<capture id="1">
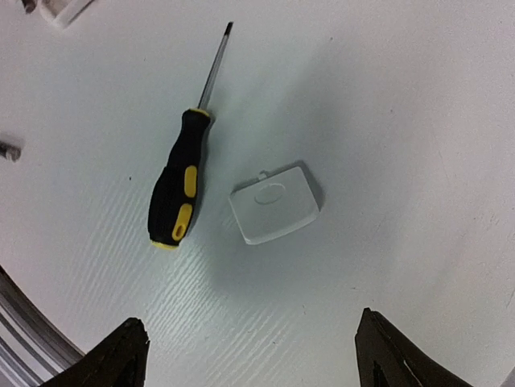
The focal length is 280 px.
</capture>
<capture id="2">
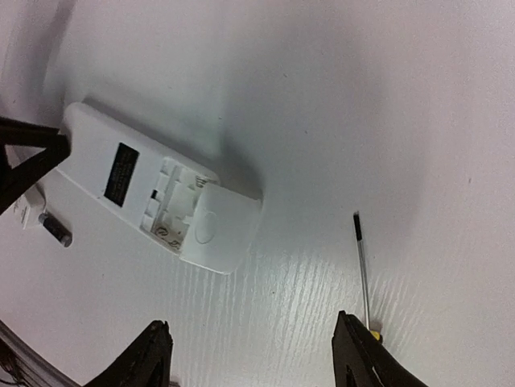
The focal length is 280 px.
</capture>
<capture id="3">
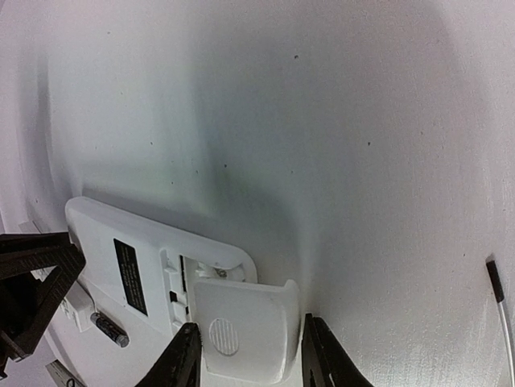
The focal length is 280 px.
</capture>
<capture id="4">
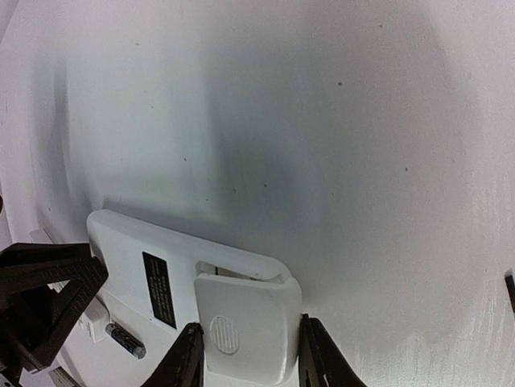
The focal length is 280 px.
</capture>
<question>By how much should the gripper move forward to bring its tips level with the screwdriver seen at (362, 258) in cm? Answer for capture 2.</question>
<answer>5.4 cm forward.</answer>
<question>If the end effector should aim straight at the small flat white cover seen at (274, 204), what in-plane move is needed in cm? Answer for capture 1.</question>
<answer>Slide 1.5 cm to the right and 0.8 cm up.</answer>
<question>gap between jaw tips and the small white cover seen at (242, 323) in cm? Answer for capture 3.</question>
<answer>The fingertips are 1.2 cm from the small white cover seen at (242, 323).</answer>
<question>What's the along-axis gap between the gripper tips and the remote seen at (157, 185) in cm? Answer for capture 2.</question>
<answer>The remote seen at (157, 185) is 7.7 cm ahead.</answer>
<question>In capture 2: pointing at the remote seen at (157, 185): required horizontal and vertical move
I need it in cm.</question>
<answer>It needs 5.2 cm to the left and 2.6 cm up.</answer>
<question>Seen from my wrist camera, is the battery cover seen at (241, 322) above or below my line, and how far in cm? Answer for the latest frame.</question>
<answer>Shift 1.4 cm up to line up.</answer>
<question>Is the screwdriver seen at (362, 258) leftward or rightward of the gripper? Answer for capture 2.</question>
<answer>My answer: right.</answer>
